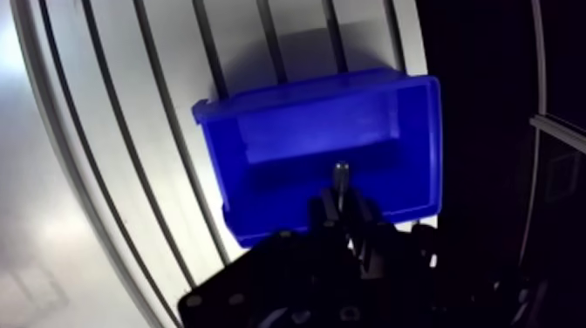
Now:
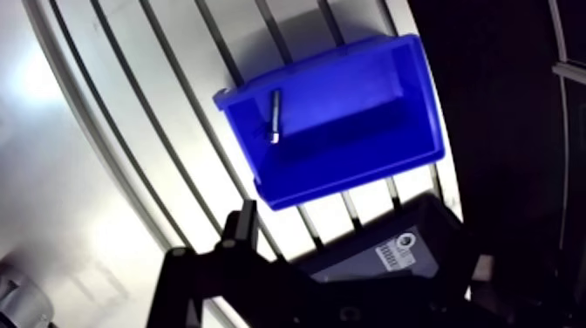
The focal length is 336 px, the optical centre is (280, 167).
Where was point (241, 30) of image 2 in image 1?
[236, 39]
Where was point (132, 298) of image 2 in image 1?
[72, 305]
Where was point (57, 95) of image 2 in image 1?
[21, 73]
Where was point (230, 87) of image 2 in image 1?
[213, 99]
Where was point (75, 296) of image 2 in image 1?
[14, 292]
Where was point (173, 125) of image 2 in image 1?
[142, 130]
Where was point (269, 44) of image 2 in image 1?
[265, 59]
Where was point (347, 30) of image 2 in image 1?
[352, 56]
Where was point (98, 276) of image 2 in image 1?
[40, 277]
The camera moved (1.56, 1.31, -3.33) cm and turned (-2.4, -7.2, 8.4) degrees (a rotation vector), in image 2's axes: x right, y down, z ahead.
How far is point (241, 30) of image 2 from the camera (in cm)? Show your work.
Match in image 1: (236, 39)
Lens distortion: too large to triangulate
Depth by eye: about 28.4 cm
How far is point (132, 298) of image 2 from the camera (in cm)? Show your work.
Match in image 1: (72, 305)
Lens distortion: too large to triangulate
Depth by eye: about 43.9 cm
